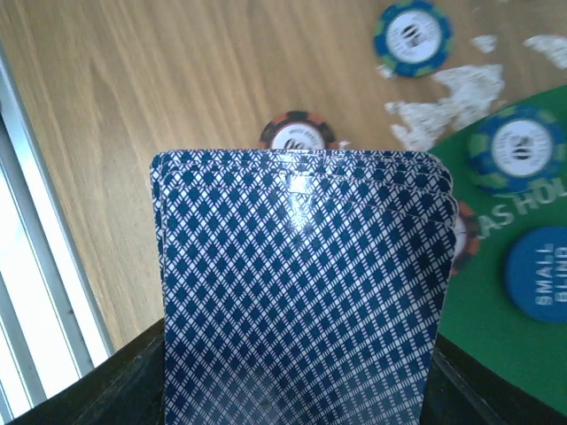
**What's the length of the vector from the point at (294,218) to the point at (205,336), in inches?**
1.2 in

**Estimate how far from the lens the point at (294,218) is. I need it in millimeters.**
71 mm

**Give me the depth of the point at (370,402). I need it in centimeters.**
7.5 cm

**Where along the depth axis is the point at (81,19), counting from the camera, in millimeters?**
182 mm

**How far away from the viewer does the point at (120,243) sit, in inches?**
7.1 in

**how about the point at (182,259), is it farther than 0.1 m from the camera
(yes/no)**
no

